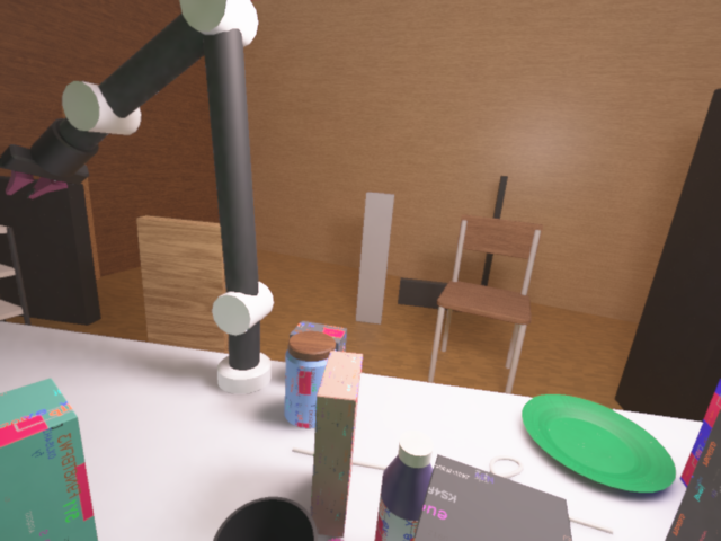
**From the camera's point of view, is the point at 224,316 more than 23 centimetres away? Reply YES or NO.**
YES

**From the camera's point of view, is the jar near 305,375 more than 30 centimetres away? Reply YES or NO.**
YES

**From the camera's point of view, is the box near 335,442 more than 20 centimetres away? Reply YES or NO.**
YES

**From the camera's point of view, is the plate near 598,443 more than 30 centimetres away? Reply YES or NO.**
YES

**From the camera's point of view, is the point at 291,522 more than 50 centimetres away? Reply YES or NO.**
NO

